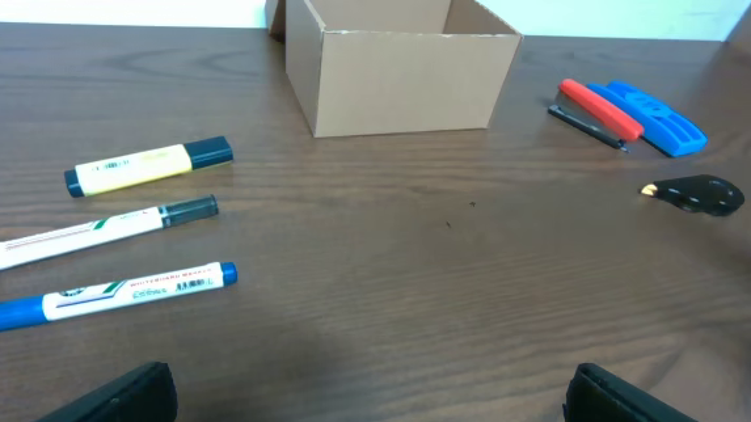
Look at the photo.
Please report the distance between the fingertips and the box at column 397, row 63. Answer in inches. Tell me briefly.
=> Around 12.6 inches, I'd say.
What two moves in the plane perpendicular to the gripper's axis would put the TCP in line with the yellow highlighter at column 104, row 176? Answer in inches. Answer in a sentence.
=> It's 7.3 inches left and 0.8 inches down.
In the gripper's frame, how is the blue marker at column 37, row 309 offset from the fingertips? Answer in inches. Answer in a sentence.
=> Shift 6.9 inches left, 2.4 inches down and 4.4 inches forward.
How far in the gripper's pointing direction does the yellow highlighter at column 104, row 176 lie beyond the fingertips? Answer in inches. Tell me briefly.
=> Around 8.5 inches forward.
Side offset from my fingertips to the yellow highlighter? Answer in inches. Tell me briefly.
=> Roughly 7.3 inches left for the yellow highlighter.
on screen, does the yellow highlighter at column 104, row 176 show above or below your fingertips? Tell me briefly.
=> The yellow highlighter at column 104, row 176 appears above the fingertips in the photo.
